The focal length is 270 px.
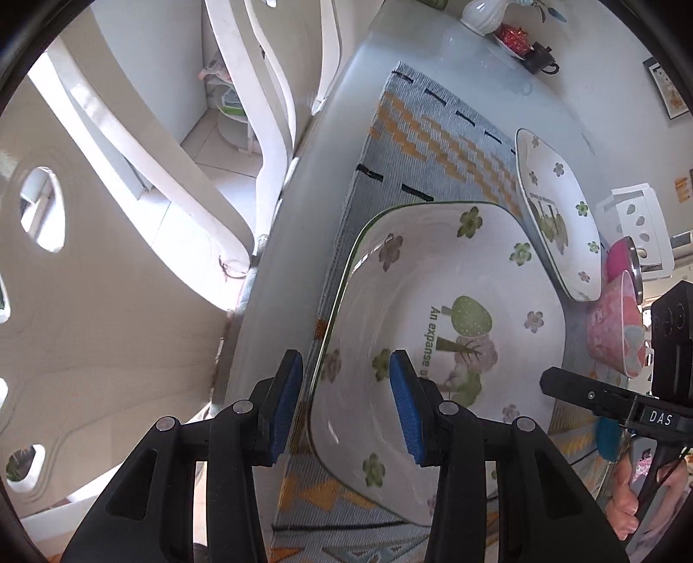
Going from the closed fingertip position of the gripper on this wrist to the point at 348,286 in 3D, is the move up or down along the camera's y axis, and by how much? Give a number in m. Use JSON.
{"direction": "up", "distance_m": 0.037}

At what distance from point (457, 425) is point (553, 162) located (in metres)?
0.321

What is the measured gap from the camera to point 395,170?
0.544ft

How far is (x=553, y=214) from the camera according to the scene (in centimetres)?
22.0

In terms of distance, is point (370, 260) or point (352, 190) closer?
point (370, 260)

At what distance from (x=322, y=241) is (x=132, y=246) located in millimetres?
148

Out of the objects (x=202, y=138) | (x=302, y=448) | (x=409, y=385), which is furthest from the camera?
(x=202, y=138)

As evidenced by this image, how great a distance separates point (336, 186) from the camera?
0.494 feet

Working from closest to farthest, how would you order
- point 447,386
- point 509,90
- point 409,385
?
point 409,385, point 447,386, point 509,90

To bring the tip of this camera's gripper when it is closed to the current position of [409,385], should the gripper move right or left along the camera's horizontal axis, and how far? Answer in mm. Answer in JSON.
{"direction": "right", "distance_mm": 24}

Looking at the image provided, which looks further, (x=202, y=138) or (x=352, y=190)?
(x=202, y=138)

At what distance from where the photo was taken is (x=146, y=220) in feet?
2.417

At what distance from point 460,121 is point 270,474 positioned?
317 mm

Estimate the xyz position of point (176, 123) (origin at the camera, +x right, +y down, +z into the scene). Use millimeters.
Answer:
(-620, -613, 691)

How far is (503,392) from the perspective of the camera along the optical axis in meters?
0.155

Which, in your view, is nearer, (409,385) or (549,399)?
(409,385)

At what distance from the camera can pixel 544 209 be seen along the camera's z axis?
0.215 metres

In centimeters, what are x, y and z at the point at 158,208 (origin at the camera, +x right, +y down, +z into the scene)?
(-66.7, -29.2, 75.3)

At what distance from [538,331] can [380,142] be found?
178 mm

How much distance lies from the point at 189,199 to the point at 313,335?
0.573ft

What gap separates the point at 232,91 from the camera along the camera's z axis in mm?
615

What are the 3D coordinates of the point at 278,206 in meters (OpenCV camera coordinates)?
(-0.038, -0.048, 0.146)

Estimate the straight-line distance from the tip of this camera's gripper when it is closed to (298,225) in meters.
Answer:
0.074

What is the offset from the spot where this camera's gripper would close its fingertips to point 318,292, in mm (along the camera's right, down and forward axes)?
(-13, -33, 7)

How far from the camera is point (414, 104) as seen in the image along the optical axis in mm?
187

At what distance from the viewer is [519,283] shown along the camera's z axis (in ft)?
0.507

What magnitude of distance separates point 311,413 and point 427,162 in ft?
0.598
